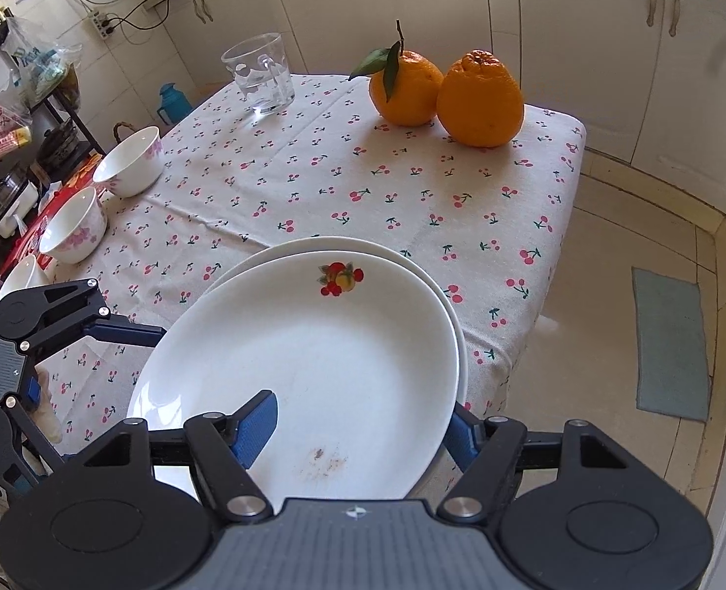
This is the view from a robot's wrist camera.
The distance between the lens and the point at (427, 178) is 30.4 cm.
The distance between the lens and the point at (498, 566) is 4.0 cm.
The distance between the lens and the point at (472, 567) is 4.0 cm.
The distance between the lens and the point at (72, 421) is 24.2 cm.
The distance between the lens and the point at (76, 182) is 58.7 cm.
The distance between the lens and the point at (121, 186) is 37.1 cm.
